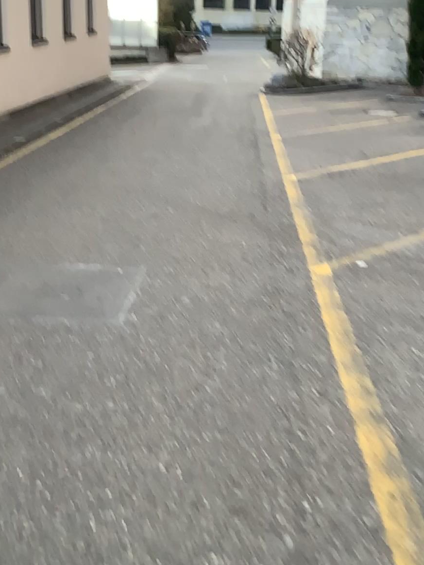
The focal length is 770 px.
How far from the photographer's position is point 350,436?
3092mm

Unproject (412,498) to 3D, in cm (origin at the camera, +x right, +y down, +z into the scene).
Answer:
(69, 74, 270)

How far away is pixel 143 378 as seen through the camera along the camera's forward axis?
3561 millimetres

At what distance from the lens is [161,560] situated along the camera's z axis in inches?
94.5

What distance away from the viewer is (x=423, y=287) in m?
4.78

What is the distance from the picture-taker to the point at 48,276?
488 centimetres

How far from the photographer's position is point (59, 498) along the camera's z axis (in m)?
2.70

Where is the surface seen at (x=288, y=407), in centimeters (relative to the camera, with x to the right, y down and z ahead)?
(32, 53, 331)

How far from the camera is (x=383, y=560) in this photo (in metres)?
2.39

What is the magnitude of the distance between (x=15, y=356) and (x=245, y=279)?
5.17 ft

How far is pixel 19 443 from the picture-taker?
3032 millimetres

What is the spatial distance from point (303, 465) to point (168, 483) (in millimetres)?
499

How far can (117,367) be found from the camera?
12.0 ft

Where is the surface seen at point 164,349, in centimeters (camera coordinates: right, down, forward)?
(-23, 33, 386)
